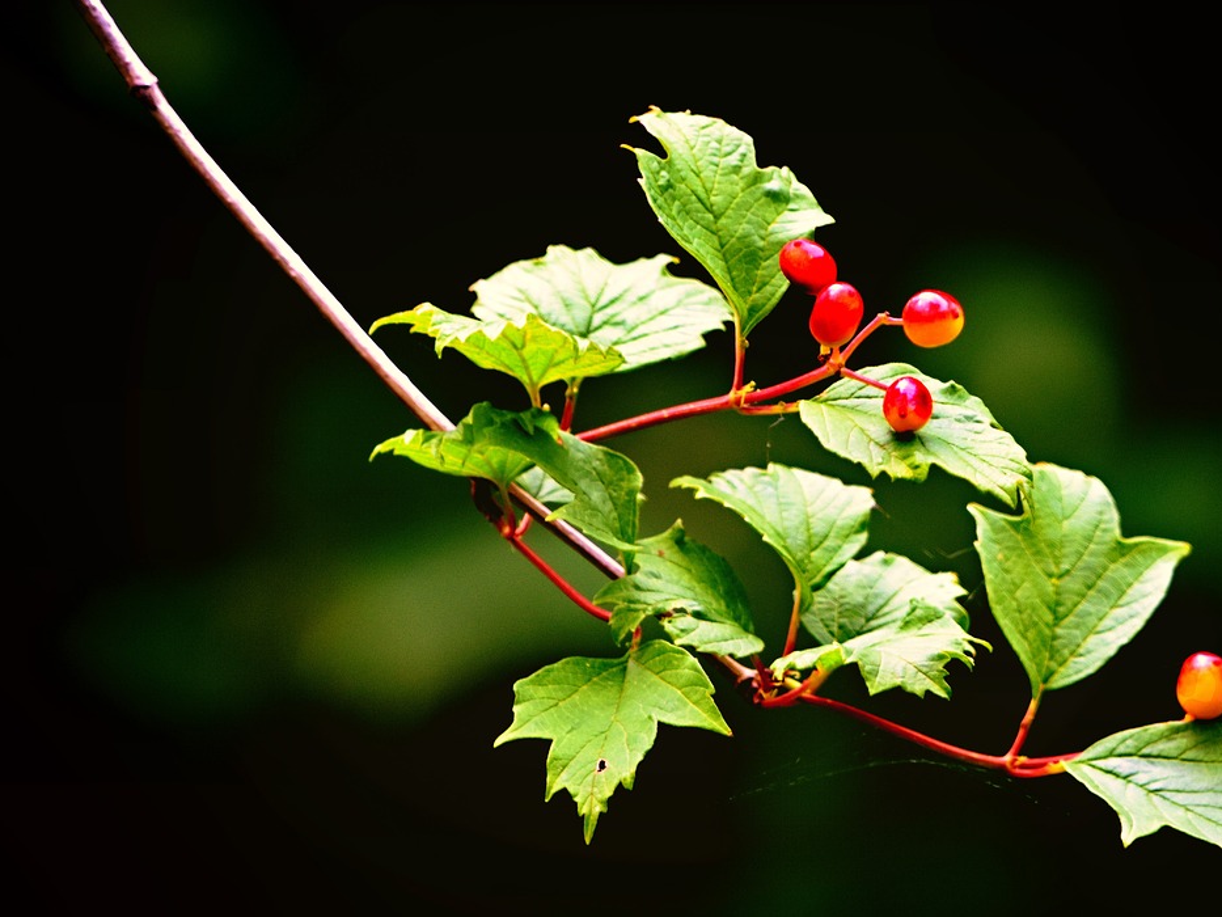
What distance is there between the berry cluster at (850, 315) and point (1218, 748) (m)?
0.096 meters

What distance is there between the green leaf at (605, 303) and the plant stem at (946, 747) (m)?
0.100 meters

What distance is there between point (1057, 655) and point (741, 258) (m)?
0.089 meters

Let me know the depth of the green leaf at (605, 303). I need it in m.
0.360 meters

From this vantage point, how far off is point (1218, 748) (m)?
0.330 meters

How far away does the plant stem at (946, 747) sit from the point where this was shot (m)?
0.329 meters

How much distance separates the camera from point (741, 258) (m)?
0.323 meters

